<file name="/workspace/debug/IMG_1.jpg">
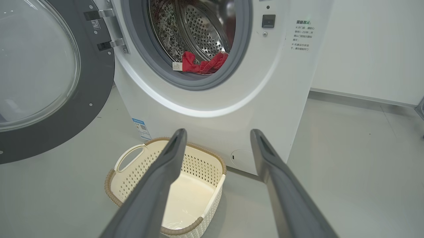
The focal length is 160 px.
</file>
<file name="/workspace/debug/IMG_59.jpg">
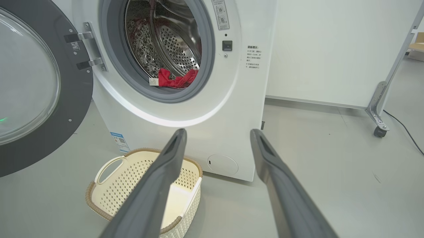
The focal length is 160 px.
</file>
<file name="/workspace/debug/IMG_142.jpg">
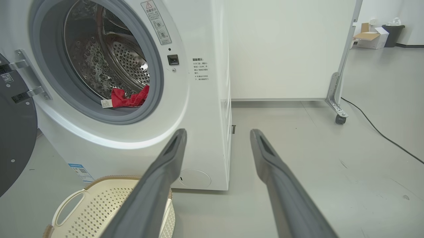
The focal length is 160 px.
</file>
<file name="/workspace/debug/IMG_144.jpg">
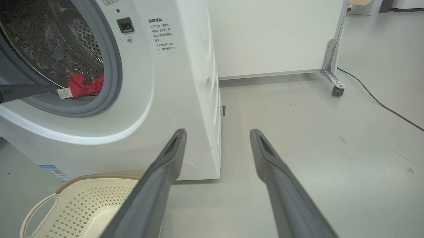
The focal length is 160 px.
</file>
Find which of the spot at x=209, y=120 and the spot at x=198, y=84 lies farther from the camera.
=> Of the spot at x=209, y=120 and the spot at x=198, y=84, the one farther from the camera is the spot at x=209, y=120.
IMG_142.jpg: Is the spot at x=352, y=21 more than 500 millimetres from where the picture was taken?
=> Yep
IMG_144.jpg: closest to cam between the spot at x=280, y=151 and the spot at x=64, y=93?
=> Looking at the spot at x=280, y=151 and the spot at x=64, y=93, what sits nearer the lens is the spot at x=64, y=93.
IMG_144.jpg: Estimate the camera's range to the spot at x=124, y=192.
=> By my estimate, the spot at x=124, y=192 is 434 millimetres from the camera.
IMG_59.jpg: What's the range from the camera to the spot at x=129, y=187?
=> The estimated depth of the spot at x=129, y=187 from the camera is 523 millimetres.
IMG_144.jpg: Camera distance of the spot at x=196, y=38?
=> The spot at x=196, y=38 lies at roughly 308 millimetres from the camera.
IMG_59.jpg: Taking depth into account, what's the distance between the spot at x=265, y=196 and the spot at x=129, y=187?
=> The distance separating the spot at x=265, y=196 and the spot at x=129, y=187 is roughly 445 millimetres.
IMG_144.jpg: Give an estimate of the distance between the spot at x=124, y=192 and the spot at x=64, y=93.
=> distance from the spot at x=124, y=192 to the spot at x=64, y=93 is roughly 287 millimetres
